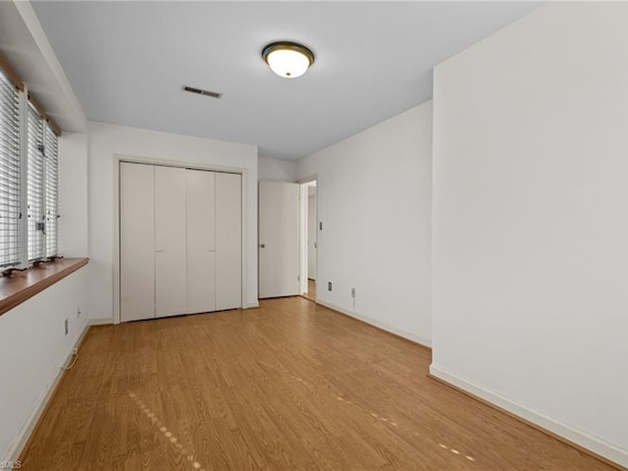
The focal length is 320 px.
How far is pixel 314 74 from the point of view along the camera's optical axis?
2.64 metres

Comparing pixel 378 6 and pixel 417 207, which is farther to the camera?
pixel 417 207

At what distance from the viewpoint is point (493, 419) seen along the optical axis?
1.90 metres

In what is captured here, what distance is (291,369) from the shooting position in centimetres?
268

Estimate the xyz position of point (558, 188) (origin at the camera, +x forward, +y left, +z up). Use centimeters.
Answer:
(172, -139, 27)

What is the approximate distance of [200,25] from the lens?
2044 mm

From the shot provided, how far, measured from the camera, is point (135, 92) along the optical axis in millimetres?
3038

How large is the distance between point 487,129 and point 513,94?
9.8 inches

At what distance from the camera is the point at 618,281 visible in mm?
1500

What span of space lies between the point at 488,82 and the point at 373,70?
877mm

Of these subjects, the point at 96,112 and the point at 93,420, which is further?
the point at 96,112

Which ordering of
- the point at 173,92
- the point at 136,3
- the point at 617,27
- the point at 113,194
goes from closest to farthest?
the point at 617,27
the point at 136,3
the point at 173,92
the point at 113,194

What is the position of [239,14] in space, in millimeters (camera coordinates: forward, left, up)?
(1929, 444, 1328)

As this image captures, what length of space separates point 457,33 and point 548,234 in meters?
1.42

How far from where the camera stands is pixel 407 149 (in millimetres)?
3381

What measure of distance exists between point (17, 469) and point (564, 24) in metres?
3.66

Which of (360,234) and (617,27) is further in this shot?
(360,234)

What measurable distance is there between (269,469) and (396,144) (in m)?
3.16

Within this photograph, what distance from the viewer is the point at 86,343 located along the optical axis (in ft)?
11.1

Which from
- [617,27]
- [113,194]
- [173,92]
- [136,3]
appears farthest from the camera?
[113,194]

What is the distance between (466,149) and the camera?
225cm

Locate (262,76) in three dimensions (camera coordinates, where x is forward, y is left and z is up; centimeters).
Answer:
(270, 43, 134)

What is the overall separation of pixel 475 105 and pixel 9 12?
2749 millimetres
